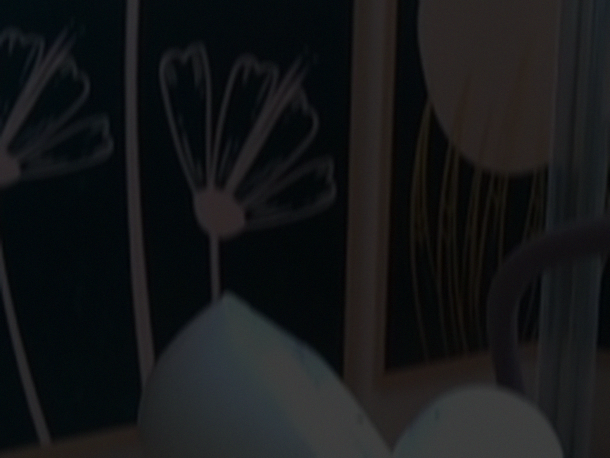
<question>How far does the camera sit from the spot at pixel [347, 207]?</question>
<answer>72.0 centimeters.</answer>
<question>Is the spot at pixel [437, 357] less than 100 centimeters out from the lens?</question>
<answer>Yes.</answer>
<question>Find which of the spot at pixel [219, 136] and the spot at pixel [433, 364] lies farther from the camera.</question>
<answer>The spot at pixel [433, 364].</answer>
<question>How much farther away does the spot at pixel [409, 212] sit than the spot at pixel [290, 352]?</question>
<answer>67.8 centimeters.</answer>
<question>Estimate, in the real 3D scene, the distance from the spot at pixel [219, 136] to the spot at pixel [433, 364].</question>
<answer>28.5 centimeters.</answer>
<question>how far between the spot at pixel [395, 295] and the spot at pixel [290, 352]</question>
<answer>68.2 centimeters.</answer>
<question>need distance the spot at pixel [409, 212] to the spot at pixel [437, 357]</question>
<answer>13.3 centimeters.</answer>
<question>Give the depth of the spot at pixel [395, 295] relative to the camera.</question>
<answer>75.9 centimeters.</answer>
